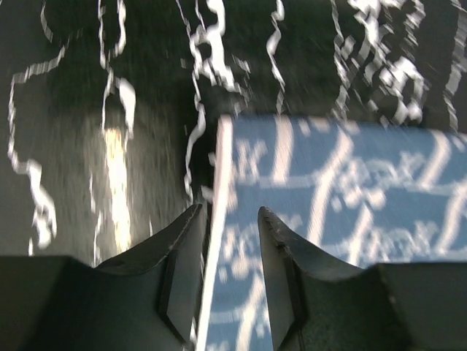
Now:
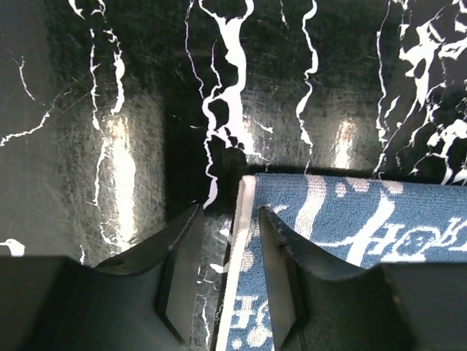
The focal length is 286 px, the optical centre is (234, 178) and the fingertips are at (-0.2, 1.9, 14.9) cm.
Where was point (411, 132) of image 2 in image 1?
[364, 67]
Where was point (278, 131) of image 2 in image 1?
[254, 69]
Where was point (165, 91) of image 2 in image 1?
[159, 31]
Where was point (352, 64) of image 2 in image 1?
[310, 8]
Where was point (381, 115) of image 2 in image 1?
[337, 51]
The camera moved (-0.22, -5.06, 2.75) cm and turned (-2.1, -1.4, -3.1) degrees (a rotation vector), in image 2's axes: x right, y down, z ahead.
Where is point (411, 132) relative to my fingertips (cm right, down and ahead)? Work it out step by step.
Same point in image 1: (364, 67)
Lens distortion: small
With the camera's turn undone = (364, 67) rotated by (2.1, 1.4, 3.1) degrees = (381, 61)
Parallax in y = 61 - 132 = -71 px
Pixels from centre = 61 - 178 = -117 px
Depth = (focal length * move down - pixels from centre * move ahead) / parallax = (286 * (-5.06) - (-117) * 2.75) / (-71) = (-1447.16 - (-321.75)) / (-71) = -1125.41 / (-71) = 15.9 cm
Right of the camera: about 10.0 cm
Down from the camera: about -2.6 cm
Offset = (right, down, depth) - fingertips = (10.0, -2.6, 15.9) - (-0.2, 1.9, 14.9) = (10.2, -4.5, 1.0) cm
Between the fingers? no
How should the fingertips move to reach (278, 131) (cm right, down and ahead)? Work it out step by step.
Same point in image 1: (254, 69)
Lens distortion: small
With the camera's turn undone = (254, 69) rotated by (2.1, 1.4, 3.1) degrees = (268, 58)
Parallax in y = 58 - 131 = -73 px
Pixels from centre = 58 - 178 = -120 px
Depth = (focal length * move down - pixels from centre * move ahead) / parallax = (286 * (-5.06) - (-120) * 2.75) / (-73) = (-1447.16 - (-330)) / (-73) = -1117.16 / (-73) = 15.3 cm
Right of the camera = (x - centre x) * depth / focal length = (278 - 234) * 15.3 / 286 = 2.4 cm
Down from the camera = (y - centre y) * depth / focal length = (131 - 178) * 15.3 / 286 = -2.5 cm
Offset = (right, down, depth) - fingertips = (2.4, -2.5, 15.3) - (-0.2, 1.9, 14.9) = (2.6, -4.4, 0.4) cm
Between the fingers? no
